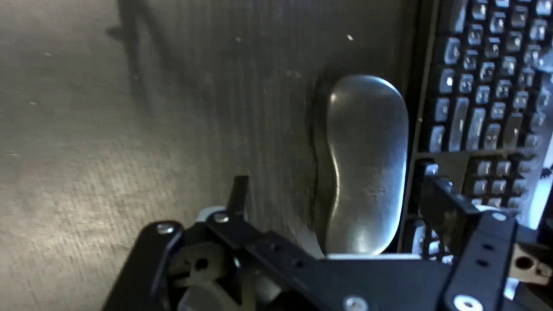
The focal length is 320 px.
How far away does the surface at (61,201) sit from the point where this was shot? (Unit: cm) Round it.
23
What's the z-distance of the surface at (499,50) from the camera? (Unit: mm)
266
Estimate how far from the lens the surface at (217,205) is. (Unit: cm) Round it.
27
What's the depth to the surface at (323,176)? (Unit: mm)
278
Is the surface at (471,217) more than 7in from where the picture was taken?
no
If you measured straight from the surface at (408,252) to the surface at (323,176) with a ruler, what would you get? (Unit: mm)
121
